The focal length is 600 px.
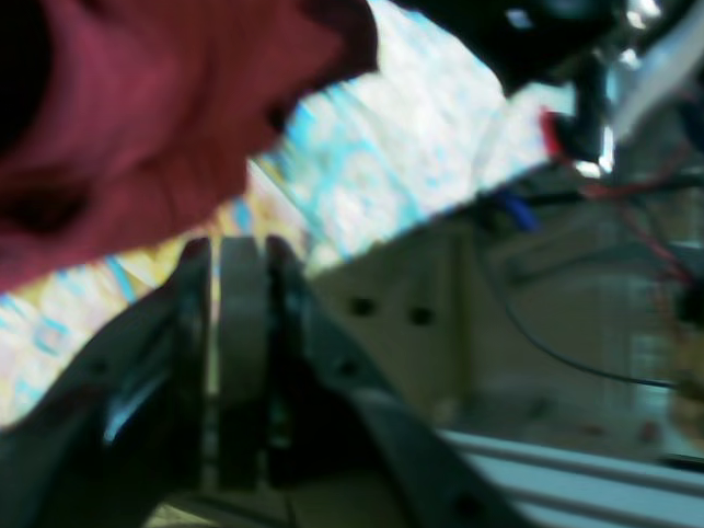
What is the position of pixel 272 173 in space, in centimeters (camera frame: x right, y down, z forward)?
(-4.5, -5.0, 33.1)

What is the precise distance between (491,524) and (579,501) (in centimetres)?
21.7

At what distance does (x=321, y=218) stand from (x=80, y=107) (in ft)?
0.619

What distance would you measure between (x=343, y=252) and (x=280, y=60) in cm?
13.4

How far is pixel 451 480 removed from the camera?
68 mm

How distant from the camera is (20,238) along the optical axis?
193 mm

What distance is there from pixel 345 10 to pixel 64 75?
0.581 ft

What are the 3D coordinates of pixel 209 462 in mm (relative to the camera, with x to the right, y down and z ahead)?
(-24, 33, 95)

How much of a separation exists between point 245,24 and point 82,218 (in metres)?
0.120

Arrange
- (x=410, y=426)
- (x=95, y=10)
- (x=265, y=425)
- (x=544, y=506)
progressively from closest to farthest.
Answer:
(x=410, y=426), (x=265, y=425), (x=95, y=10), (x=544, y=506)

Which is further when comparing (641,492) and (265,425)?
(641,492)

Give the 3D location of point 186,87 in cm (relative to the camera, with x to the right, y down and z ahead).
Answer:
(-7.0, -7.4, 24.8)

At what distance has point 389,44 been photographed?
447mm

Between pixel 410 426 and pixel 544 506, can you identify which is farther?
pixel 544 506

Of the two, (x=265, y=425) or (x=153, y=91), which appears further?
(x=153, y=91)

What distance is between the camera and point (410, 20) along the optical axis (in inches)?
18.84

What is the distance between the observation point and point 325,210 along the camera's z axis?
37.4cm

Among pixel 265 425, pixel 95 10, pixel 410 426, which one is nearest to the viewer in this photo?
pixel 410 426

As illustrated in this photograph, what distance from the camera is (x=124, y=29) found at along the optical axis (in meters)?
0.222

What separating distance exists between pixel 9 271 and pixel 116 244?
5.0 cm

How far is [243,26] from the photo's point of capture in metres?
0.273

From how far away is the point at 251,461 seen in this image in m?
0.097

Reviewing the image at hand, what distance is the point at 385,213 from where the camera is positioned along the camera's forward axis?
0.437 metres
